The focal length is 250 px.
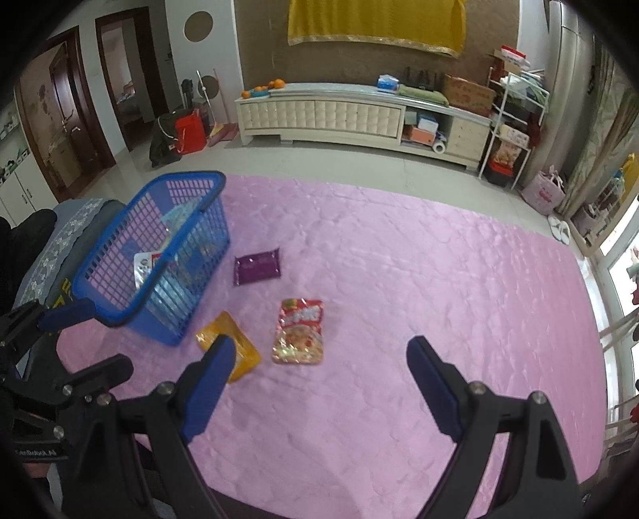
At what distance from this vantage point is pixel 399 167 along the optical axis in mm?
1305

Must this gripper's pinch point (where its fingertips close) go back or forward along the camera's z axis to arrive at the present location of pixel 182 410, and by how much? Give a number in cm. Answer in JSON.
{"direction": "back", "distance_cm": 7.0}

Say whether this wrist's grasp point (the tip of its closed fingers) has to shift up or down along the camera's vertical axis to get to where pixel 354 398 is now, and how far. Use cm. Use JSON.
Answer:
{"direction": "down", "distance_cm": 10.8}

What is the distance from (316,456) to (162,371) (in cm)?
22.6

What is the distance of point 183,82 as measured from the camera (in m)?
1.272

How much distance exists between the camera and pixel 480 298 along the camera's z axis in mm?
320

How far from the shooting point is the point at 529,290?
1.053 feet

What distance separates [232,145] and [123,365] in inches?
73.63

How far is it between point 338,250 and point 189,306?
0.787 ft

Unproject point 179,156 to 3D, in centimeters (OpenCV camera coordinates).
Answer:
(-109.2, -88.9, 150.4)

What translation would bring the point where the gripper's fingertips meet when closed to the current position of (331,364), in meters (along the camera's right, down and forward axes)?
(0.012, 0.074, 0.147)

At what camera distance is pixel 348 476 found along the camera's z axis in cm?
19.3

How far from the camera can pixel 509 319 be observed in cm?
29.4

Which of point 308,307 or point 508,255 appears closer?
point 308,307

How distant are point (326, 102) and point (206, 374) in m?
1.544

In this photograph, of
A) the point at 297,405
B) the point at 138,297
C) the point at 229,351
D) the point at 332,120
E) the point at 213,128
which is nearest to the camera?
the point at 229,351

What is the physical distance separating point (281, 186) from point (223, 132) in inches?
65.83

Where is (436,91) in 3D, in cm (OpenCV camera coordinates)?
(74.2, -115.7, 112.0)

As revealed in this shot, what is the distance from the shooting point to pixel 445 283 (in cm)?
34.0

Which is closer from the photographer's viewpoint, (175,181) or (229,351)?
(229,351)

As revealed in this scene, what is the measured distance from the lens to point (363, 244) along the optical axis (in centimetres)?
38.8

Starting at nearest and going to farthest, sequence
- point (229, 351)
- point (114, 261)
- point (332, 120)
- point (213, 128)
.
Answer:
point (229, 351) → point (114, 261) → point (332, 120) → point (213, 128)

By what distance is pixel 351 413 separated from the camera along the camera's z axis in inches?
9.43

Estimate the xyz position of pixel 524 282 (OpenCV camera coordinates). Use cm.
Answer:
(37.3, 2.0, 33.1)

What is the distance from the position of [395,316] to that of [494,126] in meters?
1.507

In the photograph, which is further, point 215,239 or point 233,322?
point 215,239

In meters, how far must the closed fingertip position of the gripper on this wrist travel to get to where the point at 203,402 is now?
0.073
